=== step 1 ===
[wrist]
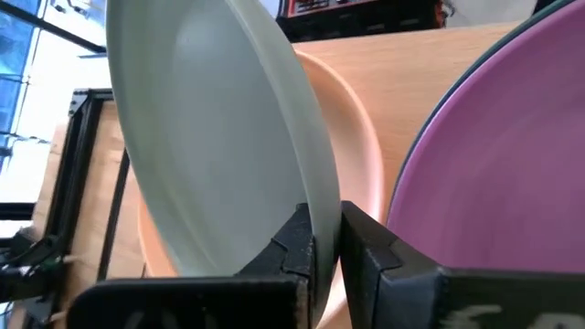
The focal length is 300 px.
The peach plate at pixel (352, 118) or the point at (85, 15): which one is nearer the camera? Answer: peach plate at pixel (352, 118)
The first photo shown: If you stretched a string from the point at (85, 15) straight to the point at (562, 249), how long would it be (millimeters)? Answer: 3472
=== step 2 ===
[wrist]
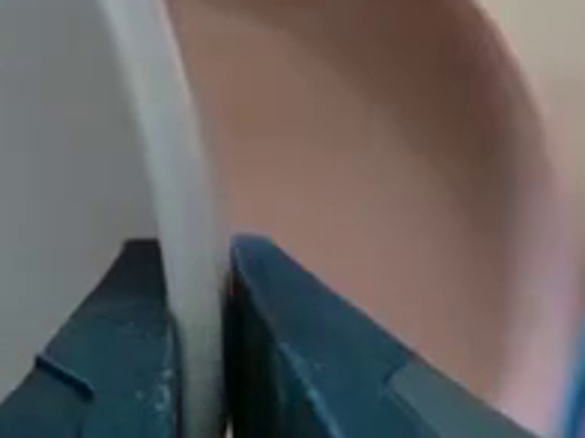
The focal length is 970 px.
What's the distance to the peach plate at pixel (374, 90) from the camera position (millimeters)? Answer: 223
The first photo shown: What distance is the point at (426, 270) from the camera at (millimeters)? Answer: 60
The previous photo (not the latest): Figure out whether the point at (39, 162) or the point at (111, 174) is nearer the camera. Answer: point at (111, 174)
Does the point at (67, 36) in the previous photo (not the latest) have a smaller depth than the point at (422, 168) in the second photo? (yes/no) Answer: No
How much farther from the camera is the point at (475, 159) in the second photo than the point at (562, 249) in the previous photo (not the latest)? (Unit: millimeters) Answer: 102
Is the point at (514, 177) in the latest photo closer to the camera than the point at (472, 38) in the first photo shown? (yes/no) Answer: No
